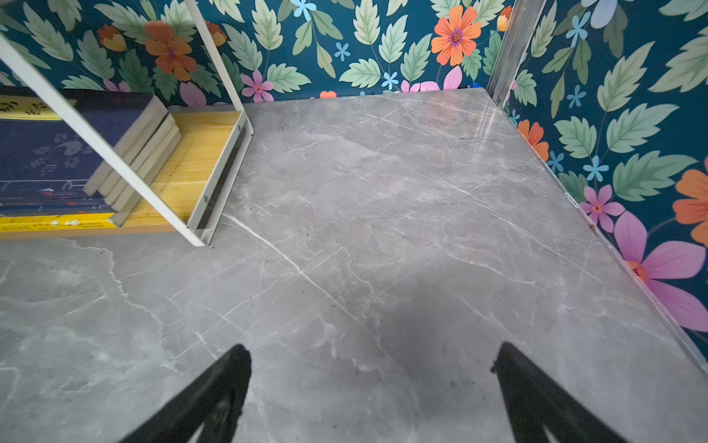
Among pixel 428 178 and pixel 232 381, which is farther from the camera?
pixel 428 178

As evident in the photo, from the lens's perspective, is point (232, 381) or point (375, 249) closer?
point (232, 381)

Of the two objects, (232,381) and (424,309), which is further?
(424,309)

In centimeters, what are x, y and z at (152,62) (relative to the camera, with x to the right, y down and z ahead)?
(-35.9, -24.0, 41.7)

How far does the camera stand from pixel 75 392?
0.643 feet

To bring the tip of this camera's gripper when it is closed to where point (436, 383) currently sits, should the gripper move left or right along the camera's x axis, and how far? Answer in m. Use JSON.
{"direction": "right", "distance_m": 0.055}

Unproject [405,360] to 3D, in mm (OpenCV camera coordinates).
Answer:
(34, 112, 206)

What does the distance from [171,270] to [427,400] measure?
26.9 centimetres

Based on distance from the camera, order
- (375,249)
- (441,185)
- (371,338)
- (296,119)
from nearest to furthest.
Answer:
(371,338) → (375,249) → (441,185) → (296,119)

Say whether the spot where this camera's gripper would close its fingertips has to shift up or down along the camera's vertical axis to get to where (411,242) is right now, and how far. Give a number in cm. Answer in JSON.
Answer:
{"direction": "up", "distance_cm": 2.3}

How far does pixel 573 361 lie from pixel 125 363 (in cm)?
37.3

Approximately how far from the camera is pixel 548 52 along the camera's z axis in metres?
0.390

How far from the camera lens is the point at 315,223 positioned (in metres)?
0.293

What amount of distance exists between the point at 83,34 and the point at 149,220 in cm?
37.5

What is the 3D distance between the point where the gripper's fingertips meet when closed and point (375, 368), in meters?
0.125

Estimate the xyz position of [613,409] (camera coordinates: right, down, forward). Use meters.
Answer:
(0.187, 0.137, 0.187)

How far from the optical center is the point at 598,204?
321mm

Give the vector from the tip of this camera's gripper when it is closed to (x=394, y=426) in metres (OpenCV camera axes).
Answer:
(0.021, 0.092, 0.084)

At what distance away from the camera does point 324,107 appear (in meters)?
0.450

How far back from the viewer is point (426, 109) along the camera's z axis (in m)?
0.440

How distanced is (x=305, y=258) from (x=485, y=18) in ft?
1.580

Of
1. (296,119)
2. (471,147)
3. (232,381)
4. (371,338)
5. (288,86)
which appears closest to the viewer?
(232,381)

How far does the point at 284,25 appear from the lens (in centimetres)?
41.0

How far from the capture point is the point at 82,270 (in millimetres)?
259

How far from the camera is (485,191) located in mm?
325

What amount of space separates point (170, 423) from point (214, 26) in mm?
511

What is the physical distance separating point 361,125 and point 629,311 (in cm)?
38.3
